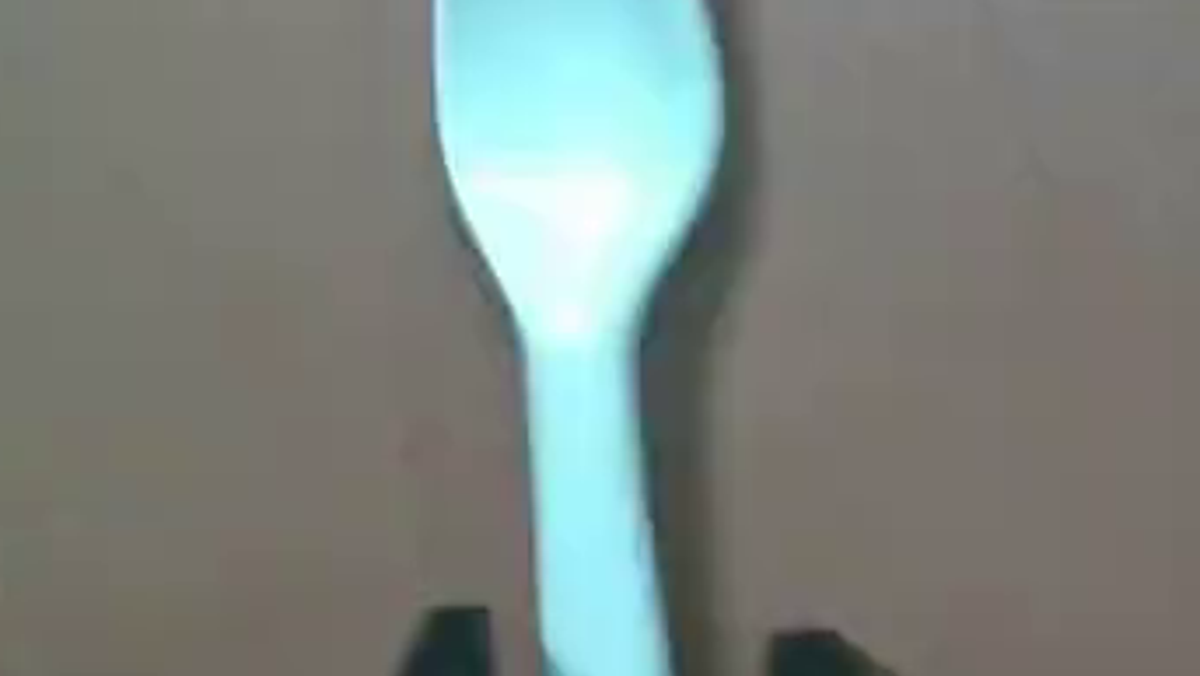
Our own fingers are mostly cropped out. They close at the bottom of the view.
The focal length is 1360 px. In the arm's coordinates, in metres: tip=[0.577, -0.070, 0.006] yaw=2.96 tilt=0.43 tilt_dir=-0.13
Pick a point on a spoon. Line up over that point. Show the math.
Spoon: pixel (575, 110)
Spot straight below the gripper: (654, 673)
Offset right in the image ≈ -0.008 m
Offset up in the image ≈ 0.065 m
Image right, in the arm's axes = (cos(yaw), sin(yaw)) = (cos(2.96), sin(2.96)) = (-0.984, 0.181)
Image up, in the arm's axes = (-sin(yaw), cos(yaw)) = (-0.181, -0.984)
Move = offset right × image right + offset up × image up = -0.008 × (-0.984, 0.181) + 0.065 × (-0.181, -0.984) = (-0.004, -0.065) m
New position = tip + move = (0.577, -0.070) + (-0.004, -0.065) = (0.573, -0.135) m
Distance to move = √((-0.004)² + (-0.065)²) = 0.065 m
Lined up already (within 0.02 m)? 0.065 ≥ 0.02, so no
